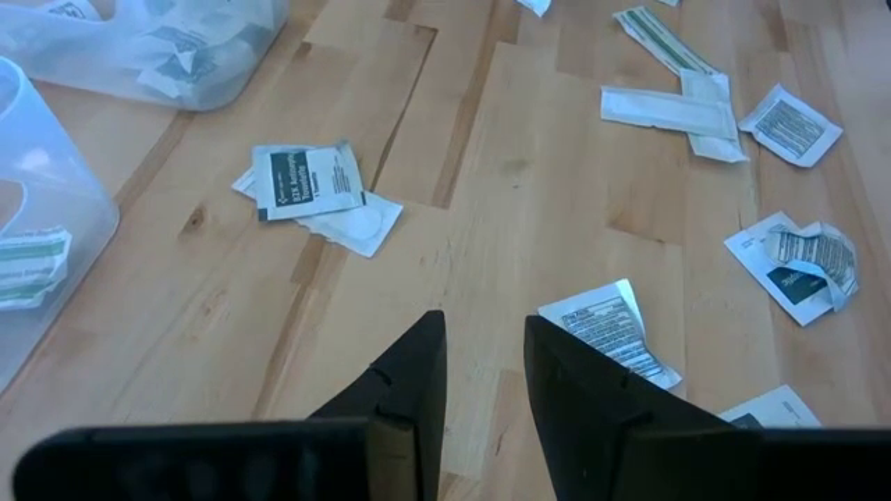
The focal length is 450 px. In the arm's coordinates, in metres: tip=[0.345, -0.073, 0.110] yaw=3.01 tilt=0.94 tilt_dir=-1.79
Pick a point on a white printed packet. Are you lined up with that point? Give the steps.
White printed packet: at (797, 132)
Going straight down, the gripper lands at: (444, 428)
Gap right in the image ≈ 0.231 m
Gap up in the image ≈ 0.189 m
Image right, in the arm's axes = (cos(yaw), sin(yaw)) = (cos(3.01), sin(3.01)) = (-0.991, 0.131)
Image up, in the arm's axes = (-sin(yaw), cos(yaw)) = (-0.131, -0.991)
Move = gap right × image right + gap up × image up = 0.231 × (-0.991, 0.131) + 0.189 × (-0.131, -0.991) = (-0.254, -0.157) m
Target = tip + move = (0.345, -0.073) + (-0.254, -0.157) = (0.091, -0.230) m
Length of the move = √((-0.254)² + (-0.157)²) = 0.299 m
Lined up (within 0.02 m)? 0.299 ≥ 0.02, so no
